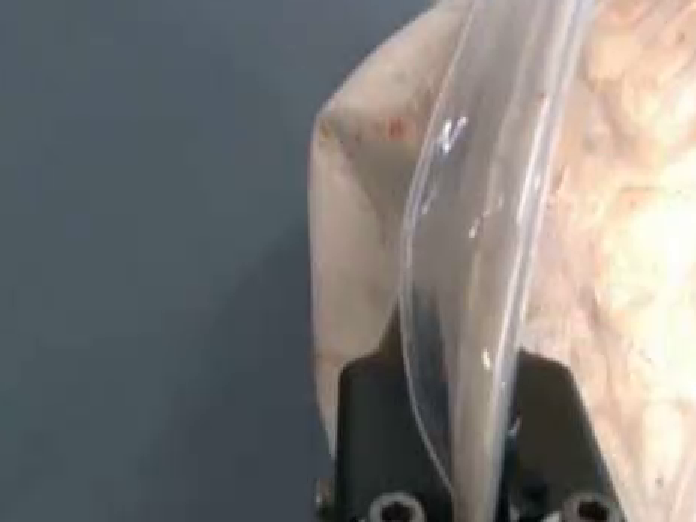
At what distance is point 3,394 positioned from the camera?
0.527 feet

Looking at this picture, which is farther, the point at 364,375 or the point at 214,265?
the point at 214,265

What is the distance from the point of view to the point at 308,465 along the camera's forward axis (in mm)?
224

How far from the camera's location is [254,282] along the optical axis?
0.225m

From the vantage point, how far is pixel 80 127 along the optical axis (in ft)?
0.628

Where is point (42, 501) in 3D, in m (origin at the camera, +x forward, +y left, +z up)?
(0.161, 0.067, -0.040)

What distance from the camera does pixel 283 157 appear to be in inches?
9.76

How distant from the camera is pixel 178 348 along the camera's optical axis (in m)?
0.198

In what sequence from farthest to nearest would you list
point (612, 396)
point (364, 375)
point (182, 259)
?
point (182, 259)
point (612, 396)
point (364, 375)

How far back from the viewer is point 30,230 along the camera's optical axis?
0.174 meters

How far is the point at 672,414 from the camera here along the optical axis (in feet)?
0.568

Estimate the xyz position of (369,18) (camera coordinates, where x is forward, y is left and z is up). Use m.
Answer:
(0.309, -0.009, 0.074)

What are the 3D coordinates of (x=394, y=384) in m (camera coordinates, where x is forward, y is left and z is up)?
(0.126, -0.008, -0.016)

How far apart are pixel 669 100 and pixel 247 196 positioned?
0.123 metres

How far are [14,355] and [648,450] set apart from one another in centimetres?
14.8

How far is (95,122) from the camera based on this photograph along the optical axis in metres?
0.195

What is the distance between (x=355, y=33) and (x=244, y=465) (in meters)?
0.149

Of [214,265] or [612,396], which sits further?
[214,265]

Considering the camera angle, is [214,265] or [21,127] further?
[214,265]

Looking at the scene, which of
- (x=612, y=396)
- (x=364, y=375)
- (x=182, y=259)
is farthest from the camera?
(x=182, y=259)

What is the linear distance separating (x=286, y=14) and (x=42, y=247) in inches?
4.78

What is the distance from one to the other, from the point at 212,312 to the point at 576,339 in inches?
3.94

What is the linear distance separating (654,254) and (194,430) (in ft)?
0.402
